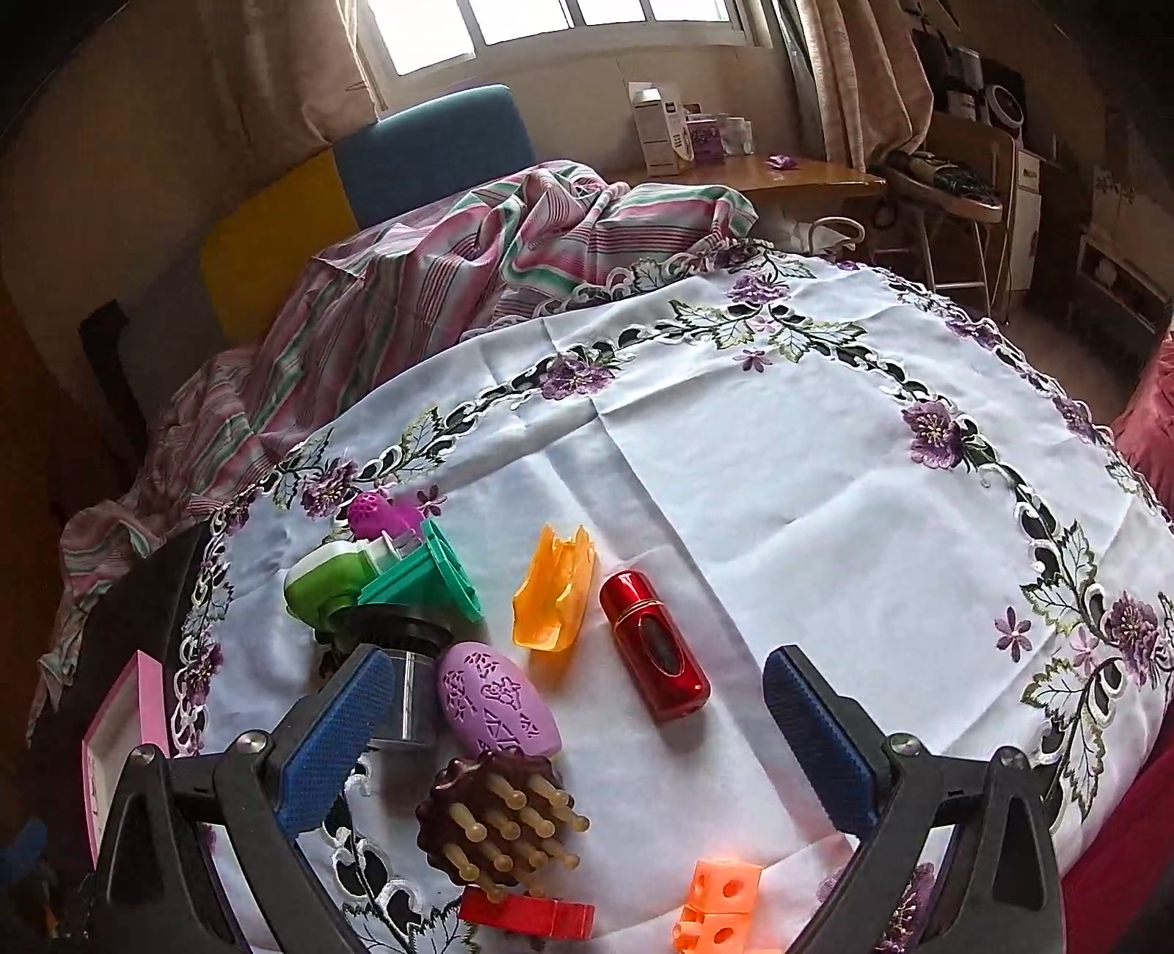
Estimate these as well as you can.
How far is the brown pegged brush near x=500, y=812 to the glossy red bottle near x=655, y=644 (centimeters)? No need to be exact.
9 centimeters.
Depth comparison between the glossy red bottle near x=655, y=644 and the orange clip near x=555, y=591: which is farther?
The orange clip.
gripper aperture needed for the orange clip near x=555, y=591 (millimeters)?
33 millimeters.
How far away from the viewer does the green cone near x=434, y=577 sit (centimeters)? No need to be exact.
23 centimeters.
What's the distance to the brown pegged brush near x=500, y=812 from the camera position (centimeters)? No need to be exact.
13 centimeters.
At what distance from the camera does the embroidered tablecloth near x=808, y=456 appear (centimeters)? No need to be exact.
25 centimeters.
